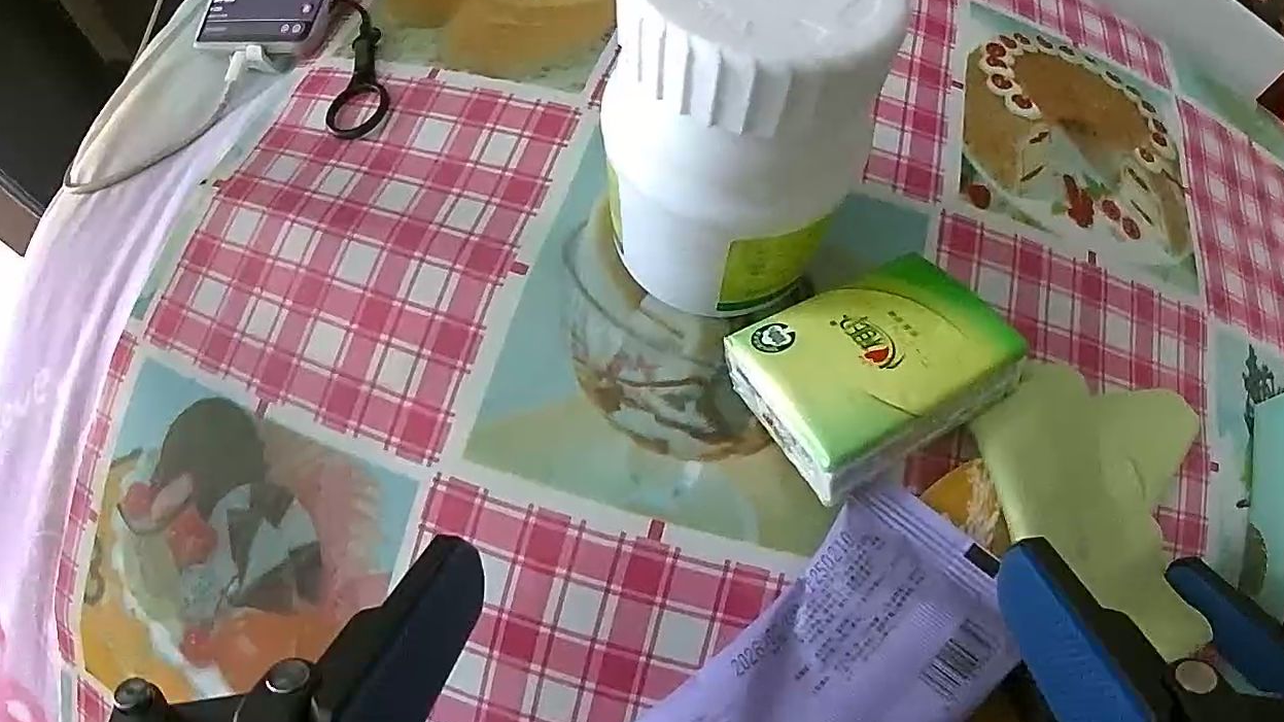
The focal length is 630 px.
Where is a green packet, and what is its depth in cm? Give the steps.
Position in the image: (862, 370)
Edges: (832, 289), (927, 441)
Span in the image = sqrt((927 - 832)^2 + (441 - 289)^2) = 179 px
Real span: about 4.6 cm
Distance = focal length * real span / span in the image = 630 * 4.6 / 179 = 16.2 cm
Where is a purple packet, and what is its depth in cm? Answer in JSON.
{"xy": [817, 714], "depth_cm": 13.1}
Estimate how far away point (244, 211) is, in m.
0.163
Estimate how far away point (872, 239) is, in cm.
19.2
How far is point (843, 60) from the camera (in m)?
0.086
